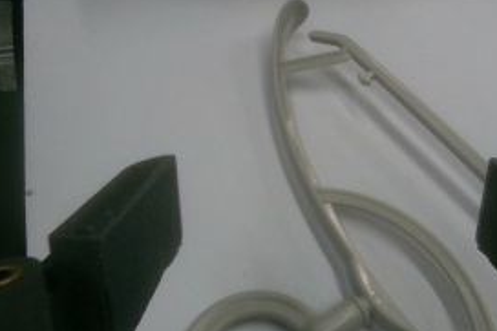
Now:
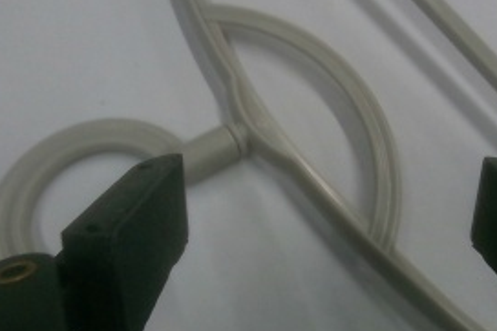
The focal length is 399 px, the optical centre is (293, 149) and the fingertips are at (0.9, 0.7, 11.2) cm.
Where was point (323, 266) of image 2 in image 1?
out of view
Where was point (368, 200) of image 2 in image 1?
out of view
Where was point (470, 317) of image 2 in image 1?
out of view
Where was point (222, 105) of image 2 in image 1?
[340, 278]
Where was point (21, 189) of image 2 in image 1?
out of view
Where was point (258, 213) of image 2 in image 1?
out of view
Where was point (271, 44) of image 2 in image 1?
[373, 221]
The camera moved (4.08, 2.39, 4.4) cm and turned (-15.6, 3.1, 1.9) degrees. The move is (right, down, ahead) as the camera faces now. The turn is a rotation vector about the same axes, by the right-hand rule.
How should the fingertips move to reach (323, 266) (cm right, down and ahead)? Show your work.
Match in image 1: out of view, so can't triangulate
Depth by eye: about 13.2 cm
Right of the camera = (x - centre x) * depth / focal length = (323 - 293) * 13.2 / 399 = 1.0 cm
Down from the camera = (y - centre y) * depth / focal length = (266 - 149) * 13.2 / 399 = 3.9 cm
Offset = (right, down, depth) - fingertips = (1.0, 3.9, 13.2) - (0.9, 0.7, 11.2) = (0.1, 3.2, 2.0) cm
Is that point where the fingertips would close? no
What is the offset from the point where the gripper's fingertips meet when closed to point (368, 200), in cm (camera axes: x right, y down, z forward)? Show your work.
Match in image 1: out of view, so can't triangulate
Depth by eye: about 14.5 cm
Right of the camera = (x - centre x) * depth / focal length = (368 - 293) * 14.5 / 399 = 2.7 cm
Down from the camera = (y - centre y) * depth / focal length = (200 - 149) * 14.5 / 399 = 1.9 cm
Offset = (right, down, depth) - fingertips = (2.7, 1.9, 14.5) - (0.9, 0.7, 11.2) = (1.8, 1.2, 3.3) cm
Is that point where the fingertips would close? no
